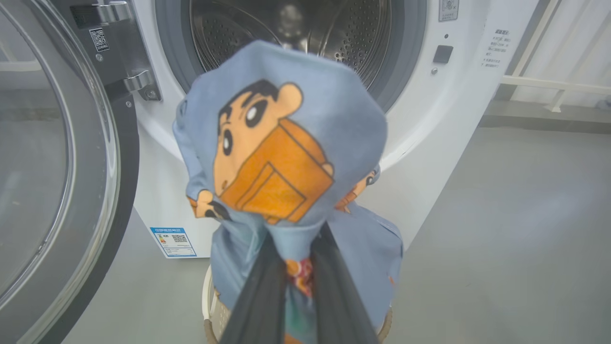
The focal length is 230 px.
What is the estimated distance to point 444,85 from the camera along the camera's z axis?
326 mm

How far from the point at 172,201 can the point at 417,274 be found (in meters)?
0.544

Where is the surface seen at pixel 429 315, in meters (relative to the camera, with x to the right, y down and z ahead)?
(0.254, 0.304, 0.462)

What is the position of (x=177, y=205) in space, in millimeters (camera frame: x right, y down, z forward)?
(-228, 71, 415)

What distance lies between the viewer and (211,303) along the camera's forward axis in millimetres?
346

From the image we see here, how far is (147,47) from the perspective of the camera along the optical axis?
27.0 centimetres

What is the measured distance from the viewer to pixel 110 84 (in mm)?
248

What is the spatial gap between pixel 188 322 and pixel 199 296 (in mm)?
50

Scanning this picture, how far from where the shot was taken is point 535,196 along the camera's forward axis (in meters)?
0.778

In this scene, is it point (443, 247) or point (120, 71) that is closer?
point (120, 71)

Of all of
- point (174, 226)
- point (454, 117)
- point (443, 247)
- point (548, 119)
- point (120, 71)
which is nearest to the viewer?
point (120, 71)

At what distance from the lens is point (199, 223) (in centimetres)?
44.7

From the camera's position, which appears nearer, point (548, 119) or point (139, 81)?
point (139, 81)

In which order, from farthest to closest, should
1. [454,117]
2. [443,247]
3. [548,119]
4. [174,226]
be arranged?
1. [548,119]
2. [443,247]
3. [174,226]
4. [454,117]

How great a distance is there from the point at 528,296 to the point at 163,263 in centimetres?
83.1

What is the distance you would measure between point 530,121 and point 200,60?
5.352ft

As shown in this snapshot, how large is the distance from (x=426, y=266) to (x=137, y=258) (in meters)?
0.680

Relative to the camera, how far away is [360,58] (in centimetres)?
32.8

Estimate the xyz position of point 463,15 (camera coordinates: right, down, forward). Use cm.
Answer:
(19.4, -18.4, 27.4)

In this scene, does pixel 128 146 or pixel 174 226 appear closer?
pixel 128 146

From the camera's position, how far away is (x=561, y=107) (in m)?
1.140

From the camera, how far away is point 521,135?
1173mm

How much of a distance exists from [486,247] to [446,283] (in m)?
0.185
